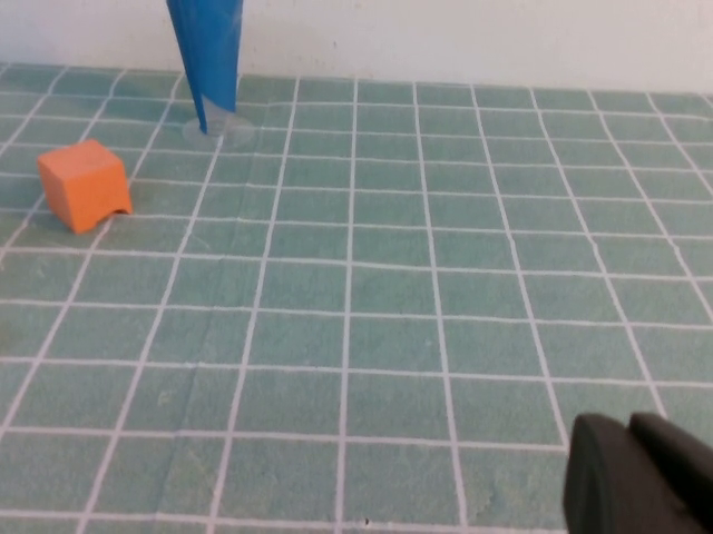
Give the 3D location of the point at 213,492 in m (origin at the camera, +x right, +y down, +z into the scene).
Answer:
(-0.056, 0.091, 0.282)

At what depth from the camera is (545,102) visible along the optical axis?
23.23 inches

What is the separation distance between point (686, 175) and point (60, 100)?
497mm

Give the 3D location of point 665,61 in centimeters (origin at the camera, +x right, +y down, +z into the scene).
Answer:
(28.1, -19.0, 60.1)

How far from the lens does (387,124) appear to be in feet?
1.809

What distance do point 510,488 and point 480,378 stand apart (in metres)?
0.062

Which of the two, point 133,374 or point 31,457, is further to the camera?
point 133,374

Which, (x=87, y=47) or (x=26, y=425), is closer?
(x=26, y=425)

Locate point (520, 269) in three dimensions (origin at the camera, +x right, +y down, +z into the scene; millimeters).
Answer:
(105, -3, 410)

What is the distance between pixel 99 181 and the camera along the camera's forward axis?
16.29 inches

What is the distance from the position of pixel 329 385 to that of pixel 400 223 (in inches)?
5.86

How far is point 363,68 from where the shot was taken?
0.612 m

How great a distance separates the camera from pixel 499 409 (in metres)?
0.325

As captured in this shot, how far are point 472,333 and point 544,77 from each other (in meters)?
0.344

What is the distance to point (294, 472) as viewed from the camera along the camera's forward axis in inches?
11.48

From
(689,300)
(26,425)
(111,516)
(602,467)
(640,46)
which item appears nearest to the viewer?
(602,467)

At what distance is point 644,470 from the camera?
9.2 centimetres

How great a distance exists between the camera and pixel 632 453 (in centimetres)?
9.6

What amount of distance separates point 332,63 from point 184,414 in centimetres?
39.8

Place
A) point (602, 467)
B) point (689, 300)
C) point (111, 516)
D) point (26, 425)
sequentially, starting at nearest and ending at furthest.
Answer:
point (602, 467) < point (111, 516) < point (26, 425) < point (689, 300)

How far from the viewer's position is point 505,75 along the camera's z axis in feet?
2.010

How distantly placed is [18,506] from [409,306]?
0.694 ft

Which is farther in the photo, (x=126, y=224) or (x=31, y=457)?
(x=126, y=224)
